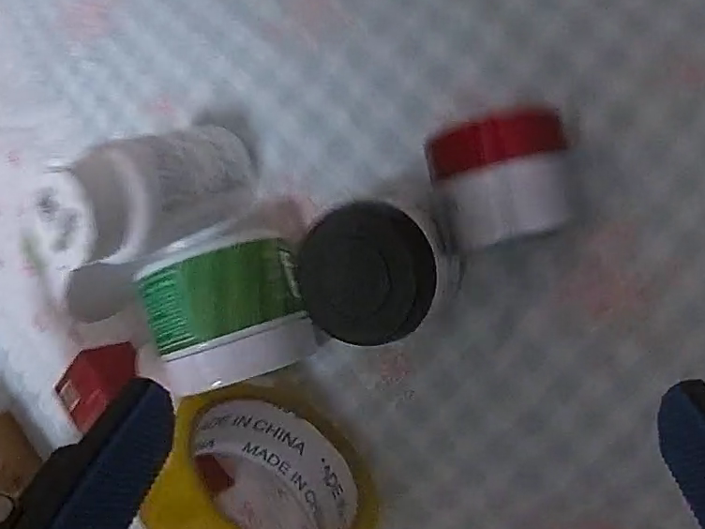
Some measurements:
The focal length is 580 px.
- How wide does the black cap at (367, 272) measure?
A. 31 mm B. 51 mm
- B
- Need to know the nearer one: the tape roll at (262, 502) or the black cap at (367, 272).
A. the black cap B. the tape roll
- A
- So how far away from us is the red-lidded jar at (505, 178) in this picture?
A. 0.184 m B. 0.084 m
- A
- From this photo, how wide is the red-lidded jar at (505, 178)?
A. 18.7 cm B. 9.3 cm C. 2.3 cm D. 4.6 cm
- D
